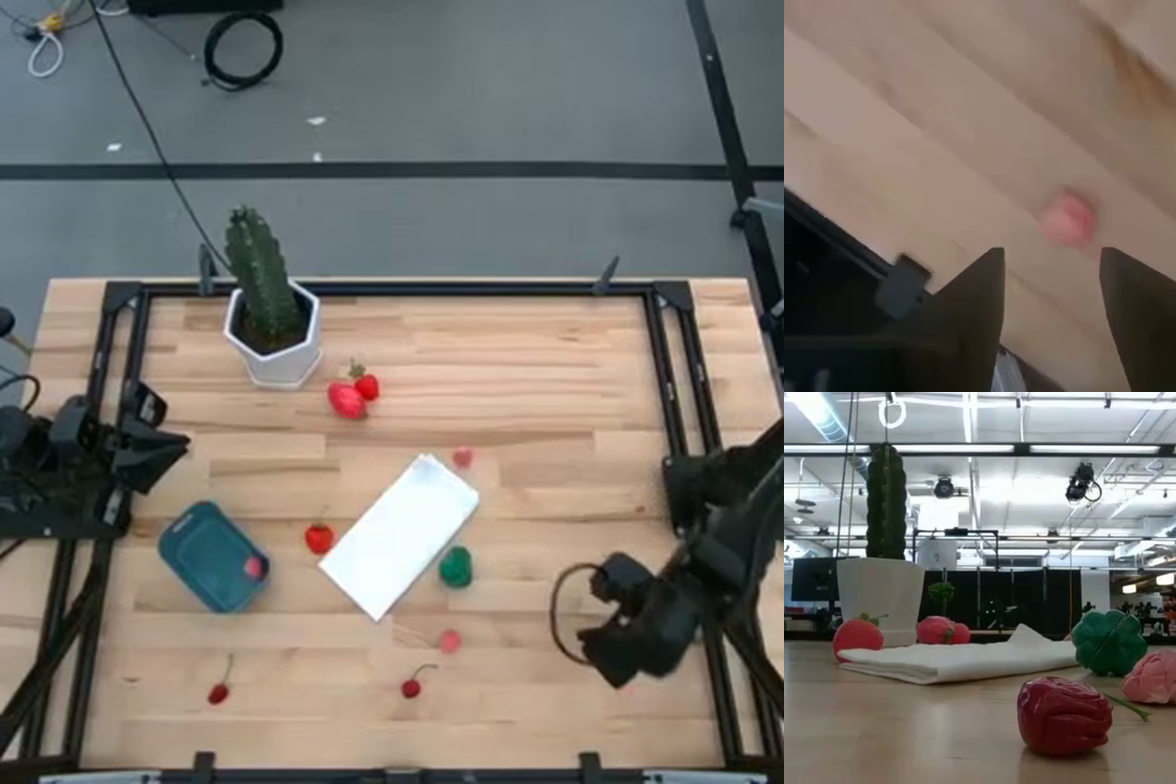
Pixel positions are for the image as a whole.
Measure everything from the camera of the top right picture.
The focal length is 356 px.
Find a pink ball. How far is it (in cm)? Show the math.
Position in the image: (1067, 218)
Edges: (1047, 210), (1095, 229)
Span in pixels = sqrt((1095 - 1047)**2 + (229 - 210)**2) = 52 px
Physical span ~ 2.9 cm
Distance = focal length * physical span / span in pixels = 356 * 2.9 / 52 = 19.9 cm
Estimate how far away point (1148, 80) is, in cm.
15.4
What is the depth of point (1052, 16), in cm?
15.2
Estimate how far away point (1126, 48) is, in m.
0.150
